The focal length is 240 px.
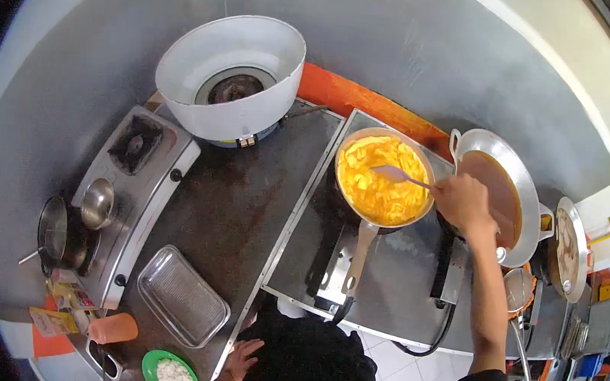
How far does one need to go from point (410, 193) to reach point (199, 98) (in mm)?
803

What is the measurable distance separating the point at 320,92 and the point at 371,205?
707mm

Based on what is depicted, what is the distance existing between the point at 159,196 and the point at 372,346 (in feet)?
4.91

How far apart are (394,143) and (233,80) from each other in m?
0.61

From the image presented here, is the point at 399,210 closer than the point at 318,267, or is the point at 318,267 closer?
the point at 399,210

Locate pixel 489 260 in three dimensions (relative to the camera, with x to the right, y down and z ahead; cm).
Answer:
(27.7, 10.9, 26.3)

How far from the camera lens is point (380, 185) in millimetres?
628

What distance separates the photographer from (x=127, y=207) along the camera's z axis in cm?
60.0

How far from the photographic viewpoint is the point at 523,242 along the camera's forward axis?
0.56m

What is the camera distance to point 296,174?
81.4cm

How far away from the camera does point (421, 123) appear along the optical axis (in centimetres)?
93.7

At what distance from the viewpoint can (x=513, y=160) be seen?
2.181 ft

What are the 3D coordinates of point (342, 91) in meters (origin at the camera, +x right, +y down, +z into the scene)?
(0.167, -0.466, 1.020)

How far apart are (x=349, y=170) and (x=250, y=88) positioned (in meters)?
0.49

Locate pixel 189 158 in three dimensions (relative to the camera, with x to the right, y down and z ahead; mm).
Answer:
(-401, -109, 733)

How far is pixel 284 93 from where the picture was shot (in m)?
0.62

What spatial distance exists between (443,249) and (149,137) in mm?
1151

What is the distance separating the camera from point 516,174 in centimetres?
65.6

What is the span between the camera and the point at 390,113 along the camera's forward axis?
992mm
